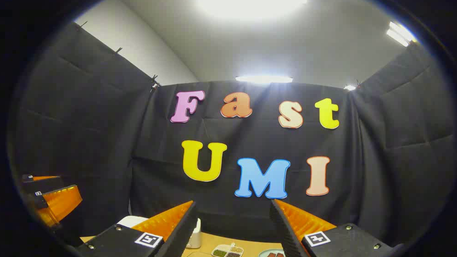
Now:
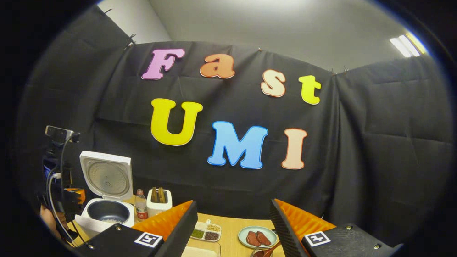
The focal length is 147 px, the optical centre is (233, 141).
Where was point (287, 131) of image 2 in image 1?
[309, 160]
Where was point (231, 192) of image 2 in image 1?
[258, 221]
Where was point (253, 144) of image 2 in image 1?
[276, 176]
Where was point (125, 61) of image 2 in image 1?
[153, 103]
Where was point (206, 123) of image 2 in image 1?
[231, 160]
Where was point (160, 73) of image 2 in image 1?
[186, 116]
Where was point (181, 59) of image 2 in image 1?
[203, 101]
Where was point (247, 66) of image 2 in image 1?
[263, 101]
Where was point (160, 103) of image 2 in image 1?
[189, 144]
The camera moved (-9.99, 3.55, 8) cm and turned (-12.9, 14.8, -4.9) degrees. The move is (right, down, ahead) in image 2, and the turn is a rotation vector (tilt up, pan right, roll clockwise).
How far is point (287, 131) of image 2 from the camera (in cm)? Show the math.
Match in image 1: (309, 160)
Lens distortion: too large to triangulate
Depth by eye ≈ 93.3 cm
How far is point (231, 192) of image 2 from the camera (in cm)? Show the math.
Match in image 1: (258, 221)
Lens distortion: too large to triangulate
Depth by eye ≈ 88.8 cm
